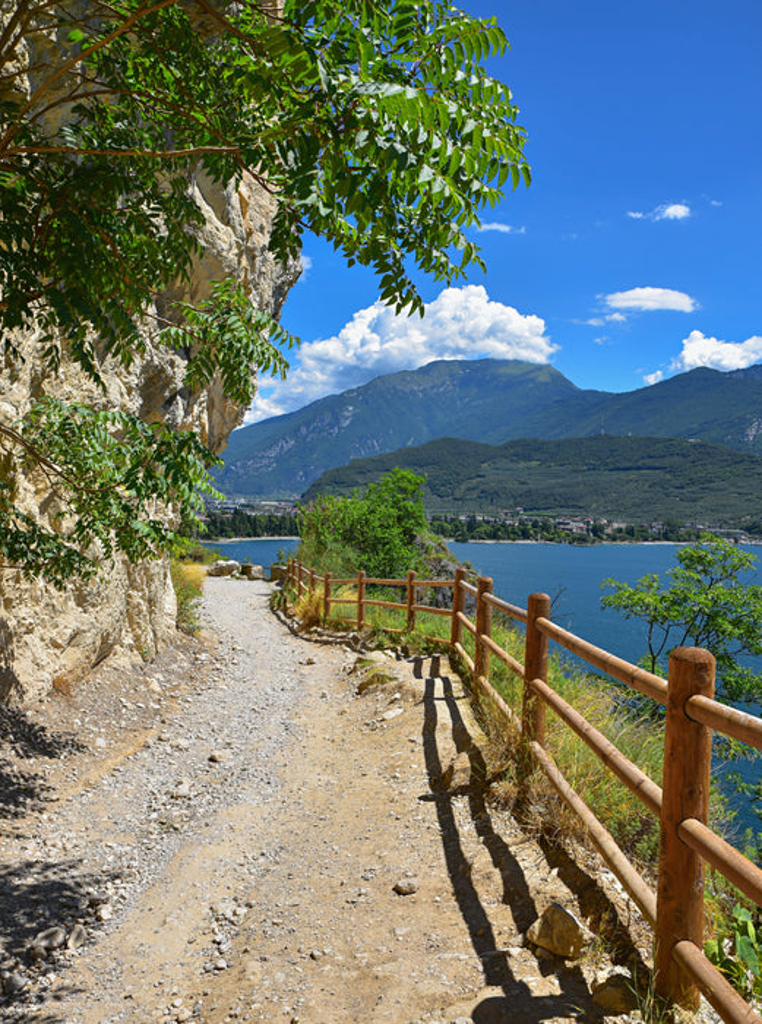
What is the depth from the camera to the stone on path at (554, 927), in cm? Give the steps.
Edge pixels: (536, 919), (581, 953)
Physical size parallel to the image plane ≈ 24.4 cm
Size in the image = sqrt((581 - 536)^2 + (953 - 919)^2) = 56 px
Focal length ≈ 600 px
Distance = focal length * physical size / size in the image = 600 * 24.4 / 56 = 261.4 cm
